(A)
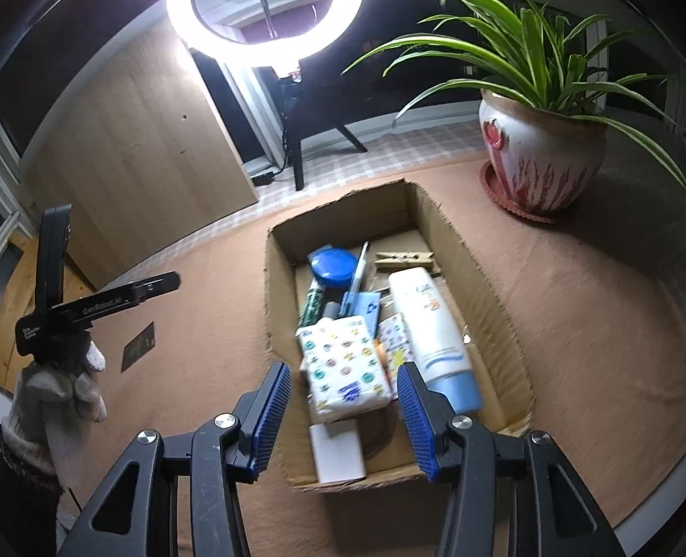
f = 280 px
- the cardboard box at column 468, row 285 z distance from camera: 217 mm
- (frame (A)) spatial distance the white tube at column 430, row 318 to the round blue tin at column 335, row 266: 113 mm
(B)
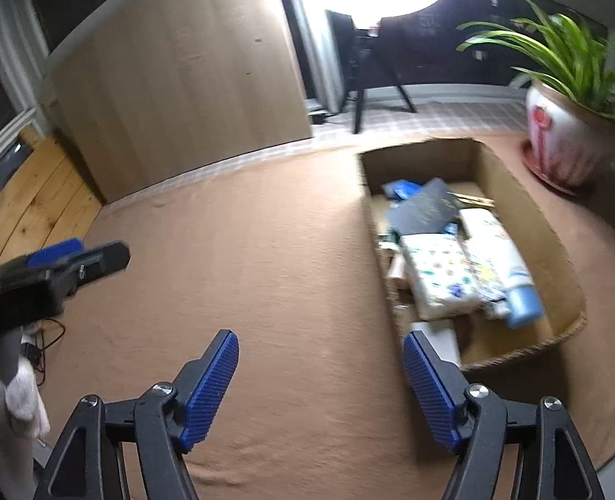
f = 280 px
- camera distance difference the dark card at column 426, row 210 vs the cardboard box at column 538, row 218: 77 mm
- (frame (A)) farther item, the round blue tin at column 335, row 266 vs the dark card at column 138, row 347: the dark card
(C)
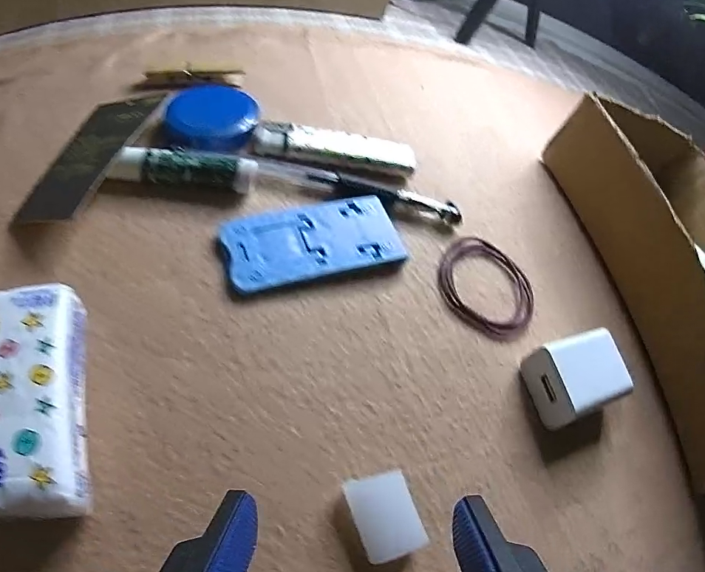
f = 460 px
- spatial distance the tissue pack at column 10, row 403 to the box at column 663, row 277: 304 mm
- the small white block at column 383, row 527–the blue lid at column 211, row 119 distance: 202 mm
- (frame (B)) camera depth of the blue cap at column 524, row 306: 179 mm
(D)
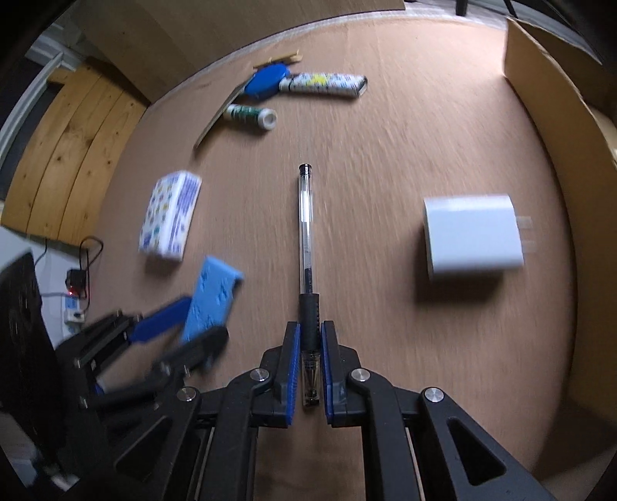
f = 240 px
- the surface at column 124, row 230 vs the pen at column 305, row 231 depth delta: 123 mm
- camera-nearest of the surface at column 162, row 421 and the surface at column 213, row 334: the surface at column 162, row 421
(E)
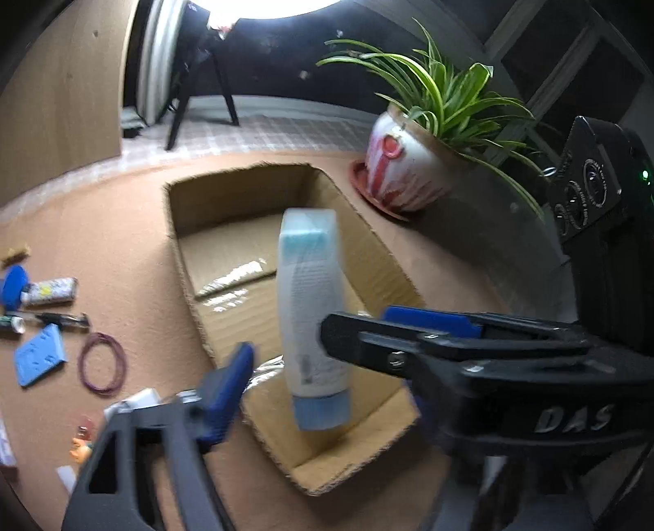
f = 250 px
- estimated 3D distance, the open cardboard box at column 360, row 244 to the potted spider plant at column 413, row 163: 141 mm
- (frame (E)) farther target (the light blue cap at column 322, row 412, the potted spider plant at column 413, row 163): the potted spider plant
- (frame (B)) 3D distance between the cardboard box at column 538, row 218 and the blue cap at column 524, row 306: 96 mm
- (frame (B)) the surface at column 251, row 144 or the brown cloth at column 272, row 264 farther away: the surface at column 251, row 144
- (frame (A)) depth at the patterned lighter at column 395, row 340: 208 mm
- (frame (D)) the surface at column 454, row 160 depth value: 115 mm
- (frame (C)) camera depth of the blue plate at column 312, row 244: 195 mm
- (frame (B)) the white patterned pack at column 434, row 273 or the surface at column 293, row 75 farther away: the surface at column 293, row 75
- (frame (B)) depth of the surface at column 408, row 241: 234 mm
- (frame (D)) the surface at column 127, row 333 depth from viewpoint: 131 mm
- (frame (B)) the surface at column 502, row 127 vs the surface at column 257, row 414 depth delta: 183 mm
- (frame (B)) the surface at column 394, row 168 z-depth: 331 mm
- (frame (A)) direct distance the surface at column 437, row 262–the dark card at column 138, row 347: 461 mm
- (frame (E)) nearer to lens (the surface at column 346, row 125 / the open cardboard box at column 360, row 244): the open cardboard box at column 360, row 244
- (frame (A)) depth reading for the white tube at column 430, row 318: 215 mm
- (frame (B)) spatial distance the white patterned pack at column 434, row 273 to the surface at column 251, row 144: 434 mm
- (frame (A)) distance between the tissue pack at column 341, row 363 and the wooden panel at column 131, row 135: 527 mm
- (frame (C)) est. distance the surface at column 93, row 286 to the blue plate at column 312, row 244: 94 mm
